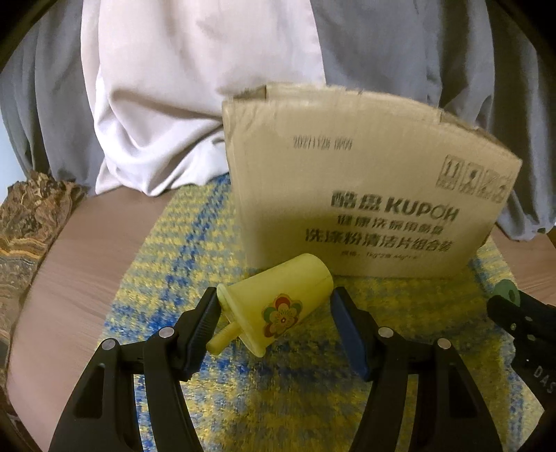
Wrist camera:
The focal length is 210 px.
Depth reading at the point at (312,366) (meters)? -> 0.136m
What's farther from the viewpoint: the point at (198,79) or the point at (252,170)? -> The point at (198,79)
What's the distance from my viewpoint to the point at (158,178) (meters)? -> 0.311m
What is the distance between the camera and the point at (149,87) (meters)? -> 0.205m
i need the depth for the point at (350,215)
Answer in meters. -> 0.139m
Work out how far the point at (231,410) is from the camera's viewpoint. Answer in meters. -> 0.113m
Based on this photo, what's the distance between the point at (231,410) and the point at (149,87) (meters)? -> 0.372m
